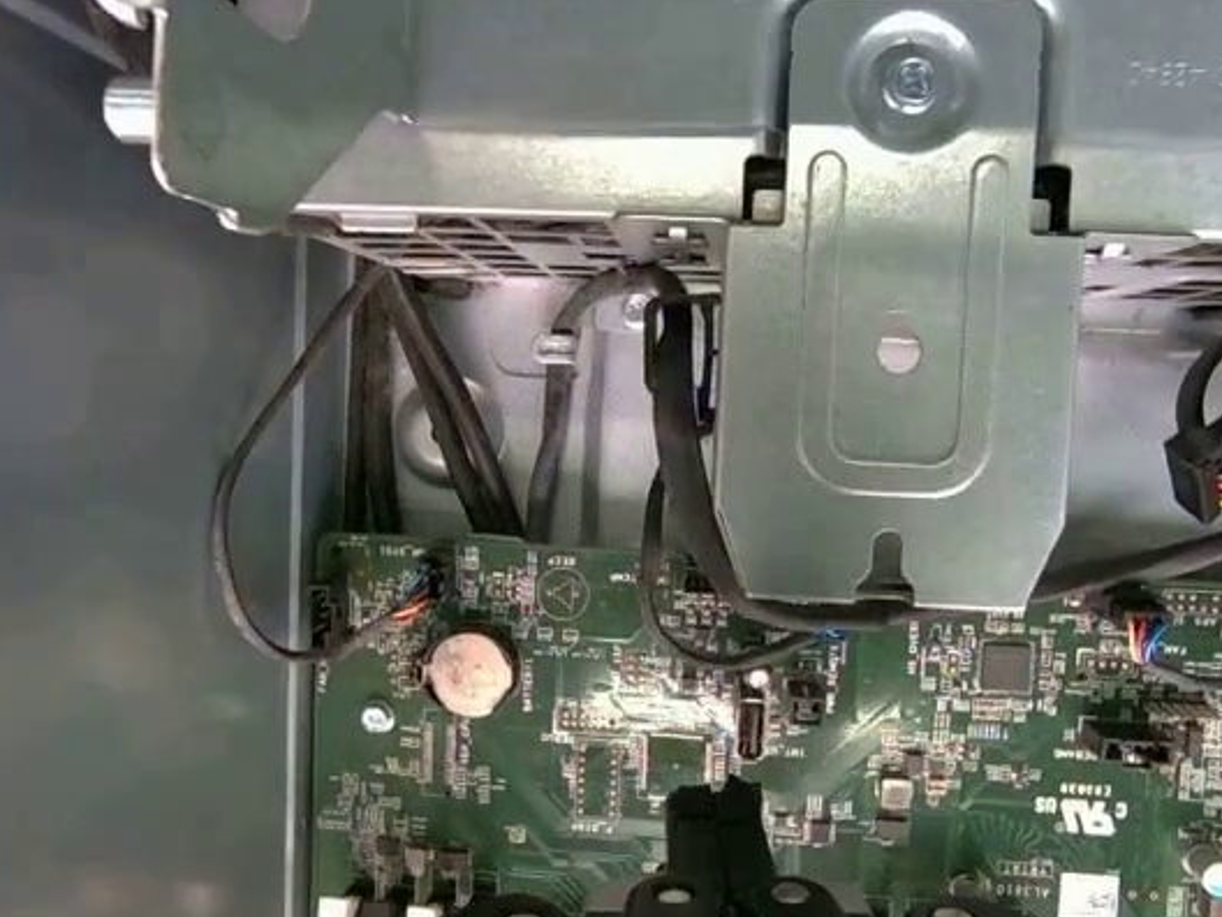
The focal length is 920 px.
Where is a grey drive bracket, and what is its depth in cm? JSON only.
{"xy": [901, 323], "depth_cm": 12.6}
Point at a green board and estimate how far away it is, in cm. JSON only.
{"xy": [943, 774], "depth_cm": 21.0}
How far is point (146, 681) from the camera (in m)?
0.159
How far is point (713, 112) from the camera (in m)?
0.128
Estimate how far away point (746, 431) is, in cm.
12.8
